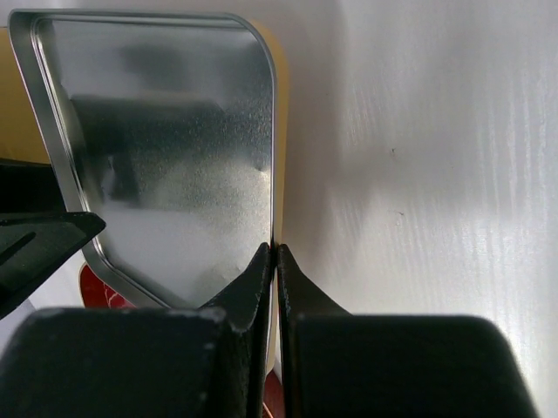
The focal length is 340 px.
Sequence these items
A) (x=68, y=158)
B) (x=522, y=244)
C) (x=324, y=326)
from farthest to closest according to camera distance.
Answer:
(x=68, y=158) → (x=522, y=244) → (x=324, y=326)

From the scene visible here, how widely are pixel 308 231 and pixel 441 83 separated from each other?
0.102 m

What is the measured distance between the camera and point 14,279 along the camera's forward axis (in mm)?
193

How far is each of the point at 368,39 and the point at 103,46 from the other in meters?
0.134

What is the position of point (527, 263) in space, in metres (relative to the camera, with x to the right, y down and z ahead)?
(0.099, 0.022, 0.136)

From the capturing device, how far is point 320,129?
16.2cm

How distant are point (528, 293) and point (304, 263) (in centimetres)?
11.2

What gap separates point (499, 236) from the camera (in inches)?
5.42

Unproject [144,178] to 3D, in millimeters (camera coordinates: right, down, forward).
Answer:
(-82, -18, 206)

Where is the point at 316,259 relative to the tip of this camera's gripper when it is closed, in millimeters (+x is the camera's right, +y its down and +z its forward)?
(24, 12, 52)

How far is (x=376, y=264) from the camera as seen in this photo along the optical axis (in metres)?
0.179

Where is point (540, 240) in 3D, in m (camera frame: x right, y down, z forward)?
(0.100, 0.012, 0.130)

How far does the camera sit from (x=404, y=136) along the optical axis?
141 mm

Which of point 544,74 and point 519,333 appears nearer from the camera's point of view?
point 544,74

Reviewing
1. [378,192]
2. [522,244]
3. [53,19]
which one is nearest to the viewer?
[522,244]

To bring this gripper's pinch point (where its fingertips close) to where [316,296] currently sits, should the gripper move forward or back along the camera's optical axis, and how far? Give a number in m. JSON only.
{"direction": "back", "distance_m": 0.062}

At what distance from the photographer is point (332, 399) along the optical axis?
28 mm

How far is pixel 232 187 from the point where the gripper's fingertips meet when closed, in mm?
40

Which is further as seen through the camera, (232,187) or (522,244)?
(232,187)

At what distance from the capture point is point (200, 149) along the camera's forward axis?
0.556ft

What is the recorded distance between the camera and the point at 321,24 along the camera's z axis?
14.0cm

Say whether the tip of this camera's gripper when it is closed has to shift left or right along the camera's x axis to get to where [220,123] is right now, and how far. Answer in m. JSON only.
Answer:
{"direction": "left", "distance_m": 0.025}

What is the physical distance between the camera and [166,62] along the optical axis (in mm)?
157

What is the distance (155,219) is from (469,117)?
0.594ft

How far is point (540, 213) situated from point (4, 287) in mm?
266

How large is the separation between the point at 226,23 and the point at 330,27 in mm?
42

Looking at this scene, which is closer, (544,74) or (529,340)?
(544,74)
